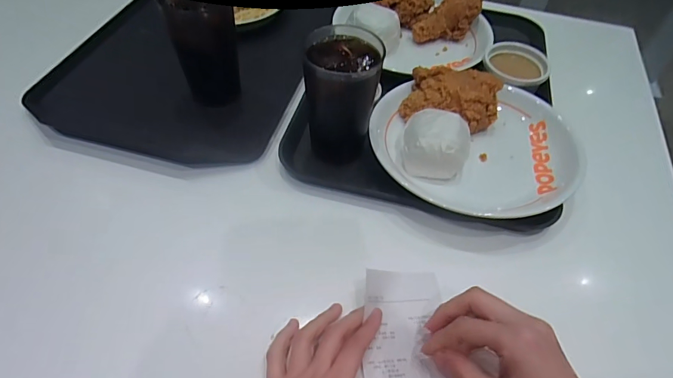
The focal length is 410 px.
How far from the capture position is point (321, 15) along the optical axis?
2.048 ft

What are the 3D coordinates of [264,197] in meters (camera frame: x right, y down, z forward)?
(-0.075, 0.009, 0.425)

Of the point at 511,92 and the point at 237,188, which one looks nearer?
the point at 237,188

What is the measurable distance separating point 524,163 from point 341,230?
21.2 centimetres

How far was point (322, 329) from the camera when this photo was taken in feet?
1.06

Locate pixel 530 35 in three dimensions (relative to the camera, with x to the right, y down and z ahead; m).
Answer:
(0.284, -0.225, 0.597)

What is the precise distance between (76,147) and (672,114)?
7.468 ft

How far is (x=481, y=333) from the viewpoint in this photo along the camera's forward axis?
282mm

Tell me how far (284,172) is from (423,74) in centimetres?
19.7

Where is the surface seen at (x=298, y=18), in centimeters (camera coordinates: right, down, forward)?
(-5.9, -26.4, 62.9)

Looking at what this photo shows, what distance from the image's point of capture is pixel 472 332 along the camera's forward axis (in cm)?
28.7

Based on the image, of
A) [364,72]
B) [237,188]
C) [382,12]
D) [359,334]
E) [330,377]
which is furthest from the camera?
[382,12]

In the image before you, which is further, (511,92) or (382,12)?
(382,12)

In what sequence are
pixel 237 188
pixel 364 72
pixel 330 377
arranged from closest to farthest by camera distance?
pixel 330 377, pixel 364 72, pixel 237 188

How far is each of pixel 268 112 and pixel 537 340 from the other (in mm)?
371

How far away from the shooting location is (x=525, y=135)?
469 mm

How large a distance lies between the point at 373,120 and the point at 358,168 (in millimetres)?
59

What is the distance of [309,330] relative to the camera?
0.32 meters

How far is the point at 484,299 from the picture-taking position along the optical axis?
0.983 ft

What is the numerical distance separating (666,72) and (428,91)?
6.471ft

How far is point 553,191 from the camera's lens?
39.9cm

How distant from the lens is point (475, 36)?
0.57 metres

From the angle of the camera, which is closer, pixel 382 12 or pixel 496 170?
pixel 496 170
